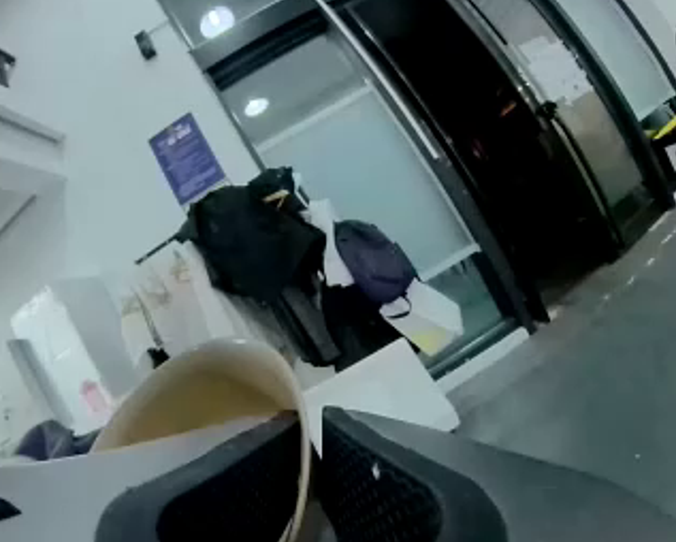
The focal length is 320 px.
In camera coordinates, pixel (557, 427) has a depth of 1.157 meters.
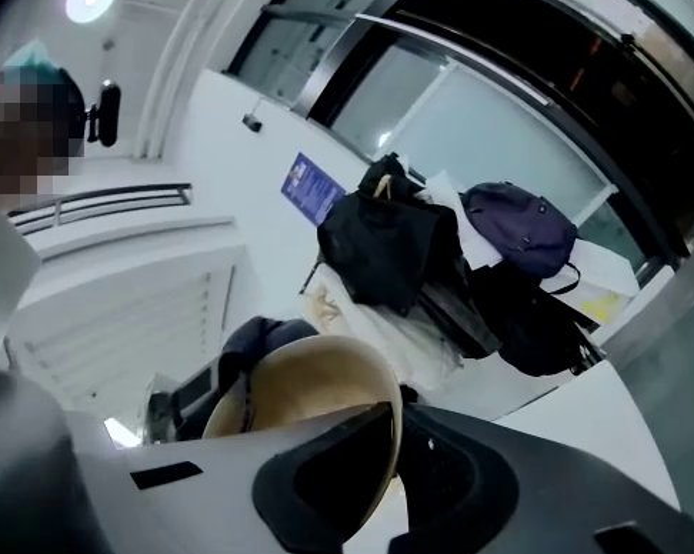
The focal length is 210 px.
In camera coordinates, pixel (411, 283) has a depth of 0.612 meters.
